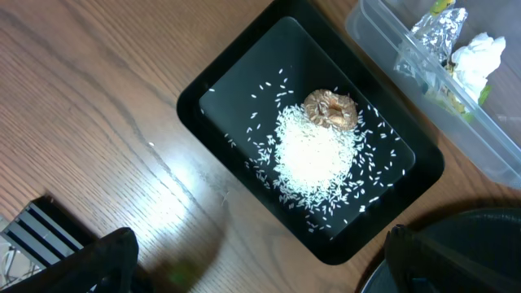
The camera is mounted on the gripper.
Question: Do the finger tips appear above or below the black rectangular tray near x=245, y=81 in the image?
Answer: Below.

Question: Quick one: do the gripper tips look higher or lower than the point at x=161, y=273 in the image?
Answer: Higher.

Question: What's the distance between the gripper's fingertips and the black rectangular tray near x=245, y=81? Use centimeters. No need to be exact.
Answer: About 25 centimeters.

